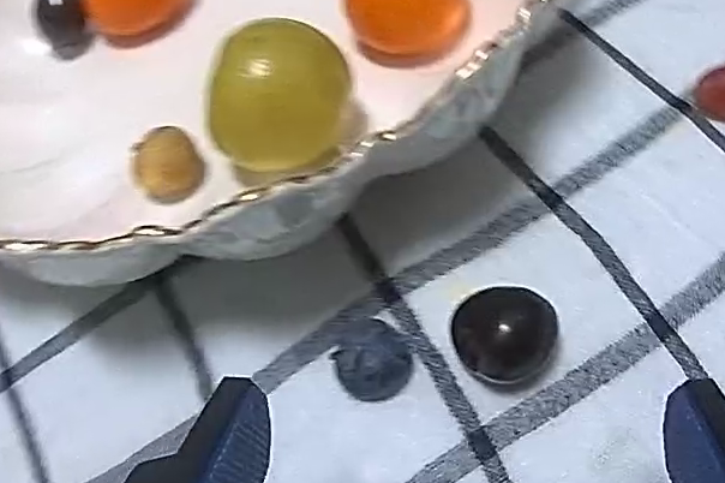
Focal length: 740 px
With the white scalloped bowl near (9, 139) as the goal, is the required motion of the green fruit near (282, 85) to the left or to the right in the image?
Answer: Left.
State whether the blueberry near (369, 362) lies to the right or left of the white scalloped bowl near (9, 139) as seen in the image.
Answer: Right.
vertically in the picture, does the blueberry go down or up to reach the green fruit near (282, 85)?
Answer: Up.
With an aperture of 1.3in, is the gripper too narrow for the blueberry?
Answer: No.
Assuming the blueberry stays put, should the white scalloped bowl near (9, 139) be carried down or up in the picture to reach it?
Answer: Down.
